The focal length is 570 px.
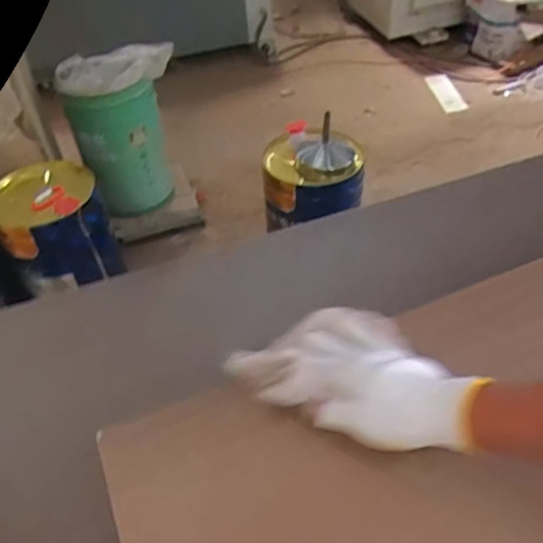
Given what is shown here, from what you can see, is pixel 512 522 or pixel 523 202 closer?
pixel 512 522

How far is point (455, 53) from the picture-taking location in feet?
7.805

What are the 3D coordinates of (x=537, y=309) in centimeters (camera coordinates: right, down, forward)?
(29.4, 4.2, 63.0)

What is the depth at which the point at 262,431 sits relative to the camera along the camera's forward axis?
1.664 ft

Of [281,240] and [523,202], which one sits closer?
[281,240]

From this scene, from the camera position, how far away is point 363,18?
264.6 cm

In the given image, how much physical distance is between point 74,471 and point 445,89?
2.065 metres

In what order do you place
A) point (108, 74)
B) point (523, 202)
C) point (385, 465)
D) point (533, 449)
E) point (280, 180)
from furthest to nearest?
1. point (108, 74)
2. point (280, 180)
3. point (523, 202)
4. point (385, 465)
5. point (533, 449)

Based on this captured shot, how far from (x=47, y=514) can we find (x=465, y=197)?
840 mm

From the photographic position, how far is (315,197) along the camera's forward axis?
132.9cm

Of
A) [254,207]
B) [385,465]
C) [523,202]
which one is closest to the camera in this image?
[385,465]

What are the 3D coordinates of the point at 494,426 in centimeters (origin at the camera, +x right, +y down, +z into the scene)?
(17.3, 12.1, 44.3)

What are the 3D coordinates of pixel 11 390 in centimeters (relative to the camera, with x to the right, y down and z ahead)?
(-31.5, 14.4, 69.1)

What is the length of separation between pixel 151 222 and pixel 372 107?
3.347ft

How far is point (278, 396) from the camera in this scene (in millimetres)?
518

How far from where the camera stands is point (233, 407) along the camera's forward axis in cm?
53.2

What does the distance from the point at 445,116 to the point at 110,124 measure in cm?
132.6

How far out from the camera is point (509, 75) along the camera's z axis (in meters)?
2.269

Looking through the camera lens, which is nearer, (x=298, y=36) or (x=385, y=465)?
(x=385, y=465)

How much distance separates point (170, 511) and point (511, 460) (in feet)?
0.908

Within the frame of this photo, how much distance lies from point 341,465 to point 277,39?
2.300m

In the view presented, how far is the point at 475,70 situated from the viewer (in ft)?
7.530

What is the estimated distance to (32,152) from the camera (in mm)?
1413
